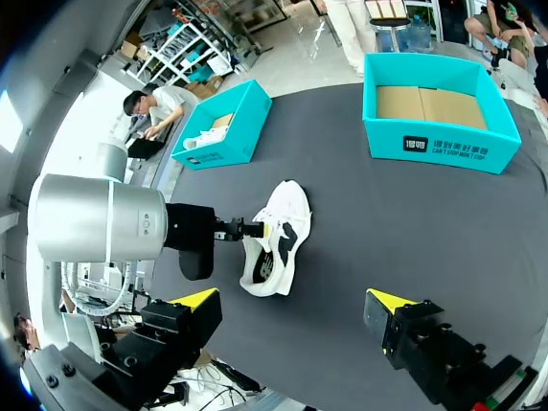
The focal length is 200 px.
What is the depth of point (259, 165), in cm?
63.3
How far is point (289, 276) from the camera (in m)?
0.46
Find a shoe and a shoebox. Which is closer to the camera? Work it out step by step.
Shoe: pixel (292, 222), depth ≈ 46.5 cm
Shoebox: pixel (245, 101), depth ≈ 58.5 cm
Comparison: 46.5 < 58.5
Answer: shoe
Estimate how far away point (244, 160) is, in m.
0.65
